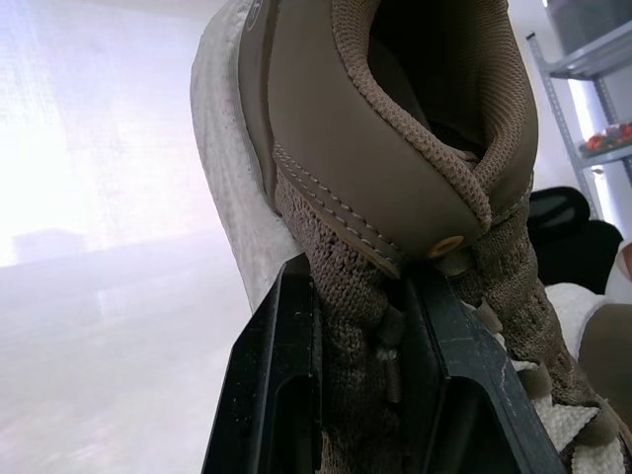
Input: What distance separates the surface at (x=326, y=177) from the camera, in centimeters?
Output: 7 centimeters
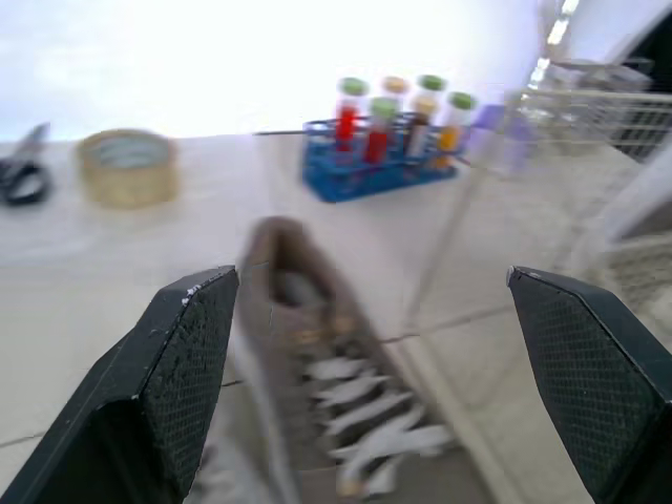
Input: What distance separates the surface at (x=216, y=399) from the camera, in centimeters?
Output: 8 centimeters
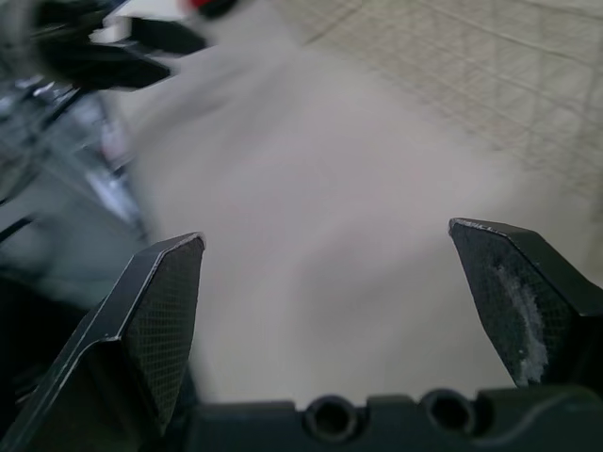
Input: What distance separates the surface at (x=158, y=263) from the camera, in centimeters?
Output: 7 centimeters
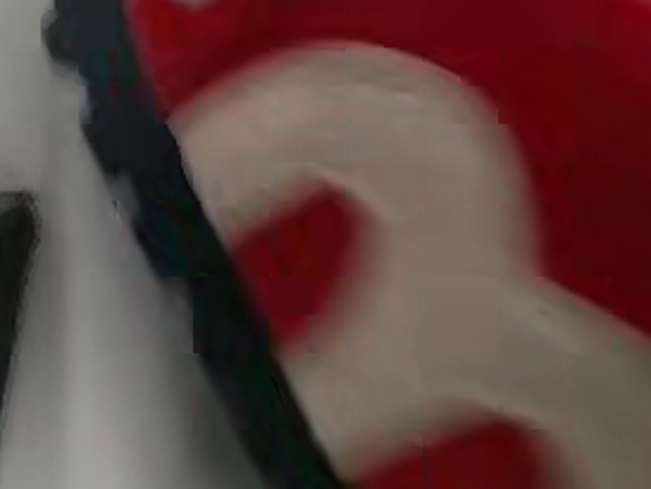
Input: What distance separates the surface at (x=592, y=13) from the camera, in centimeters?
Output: 7 centimeters
